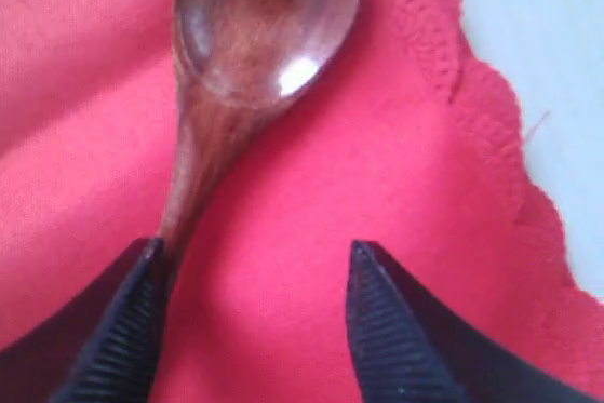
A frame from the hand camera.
The three-part move needed to put the fingertips on the dark wooden spoon located at 260,10 is 0.1 centimetres left, 5.6 centimetres up and 2.8 centimetres forward.
